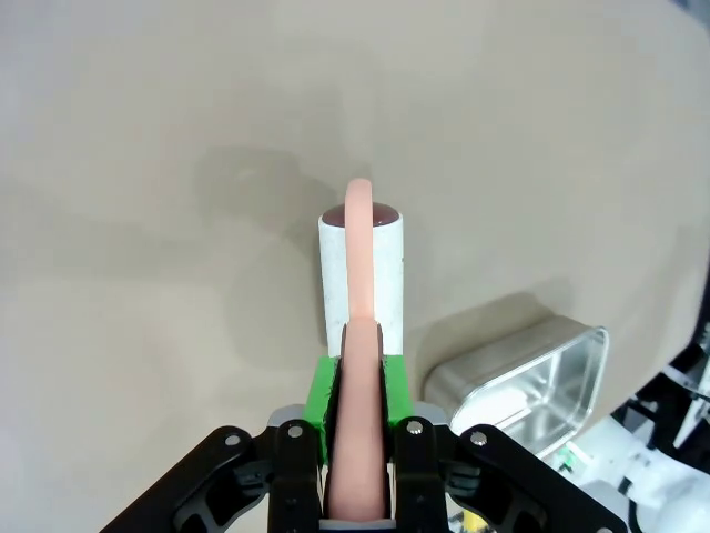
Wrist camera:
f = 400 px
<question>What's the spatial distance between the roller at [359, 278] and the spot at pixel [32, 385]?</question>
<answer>about 8.6 in</answer>
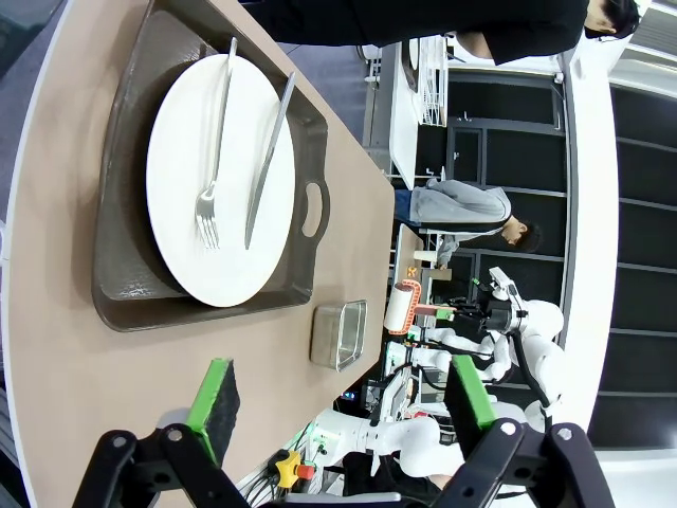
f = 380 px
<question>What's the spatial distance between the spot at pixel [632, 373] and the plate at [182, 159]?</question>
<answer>about 188.0 in</answer>
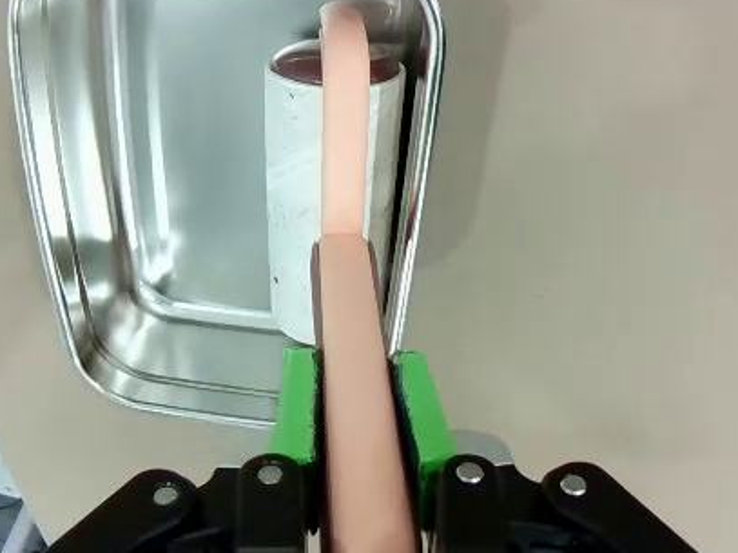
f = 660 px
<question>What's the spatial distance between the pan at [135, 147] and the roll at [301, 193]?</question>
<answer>about 3.5 in</answer>
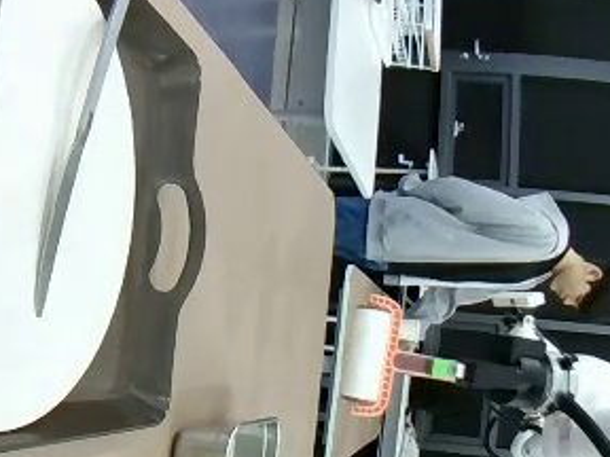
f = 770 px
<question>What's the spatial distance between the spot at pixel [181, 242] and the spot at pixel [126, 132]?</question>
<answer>about 7.3 in</answer>
